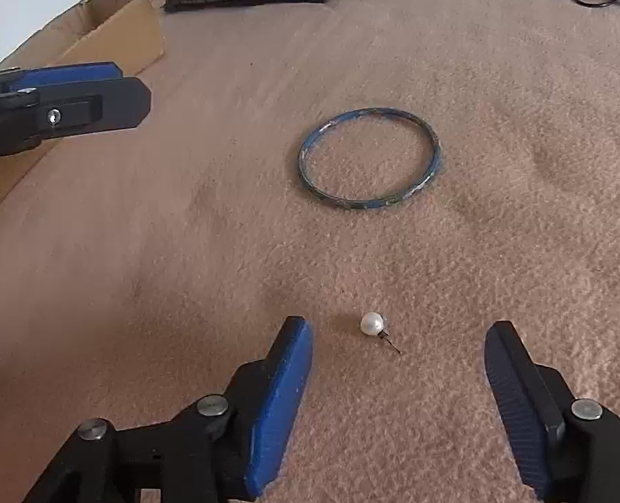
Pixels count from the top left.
The distance between the lens and the spot at pixel 558,456 is 6 cm.
The distance between the lens and the spot at pixel 497,194 is 17 cm.
The distance between the lens and the spot at pixel 205,96 is 28 cm.
The distance between the lens and the spot at pixel 613,363 is 12 cm.
The distance between the lens and the spot at pixel 527,280 is 14 cm.
The distance between the lens and the spot at pixel 469,432 is 12 cm.
In camera coordinates, the spot at pixel 564,228 has a depth of 15 cm.
